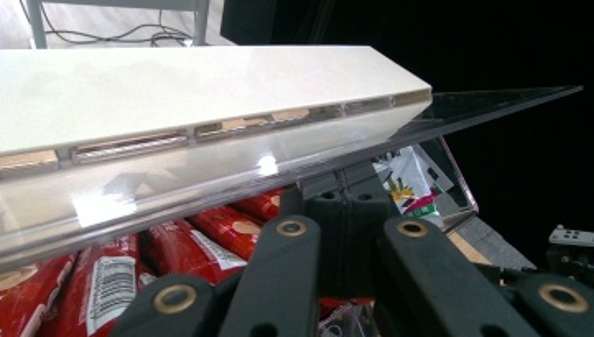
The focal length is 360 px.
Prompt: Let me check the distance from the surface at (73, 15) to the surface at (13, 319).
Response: 247.8 cm.

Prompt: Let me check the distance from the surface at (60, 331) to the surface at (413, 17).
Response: 133.0 cm.

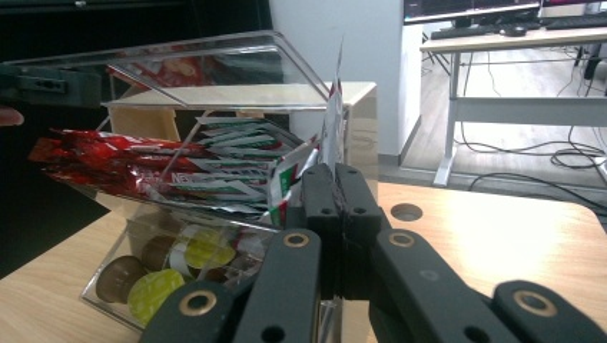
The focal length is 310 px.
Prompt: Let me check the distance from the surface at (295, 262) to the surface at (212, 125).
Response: 22.2 cm.

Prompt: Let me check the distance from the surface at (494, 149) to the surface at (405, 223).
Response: 189.7 cm.

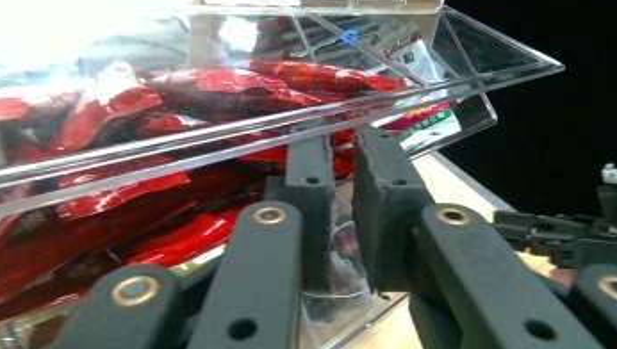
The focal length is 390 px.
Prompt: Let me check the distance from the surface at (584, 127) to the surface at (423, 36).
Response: 102.9 cm.

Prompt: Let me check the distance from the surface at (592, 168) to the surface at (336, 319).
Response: 110.6 cm.

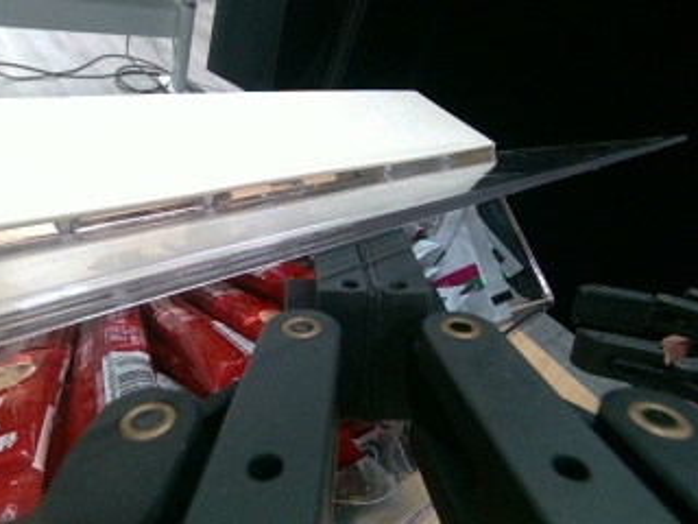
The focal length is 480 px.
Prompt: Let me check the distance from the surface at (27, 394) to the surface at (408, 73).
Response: 141.8 cm.

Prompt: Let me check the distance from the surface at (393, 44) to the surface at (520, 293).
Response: 129.7 cm.

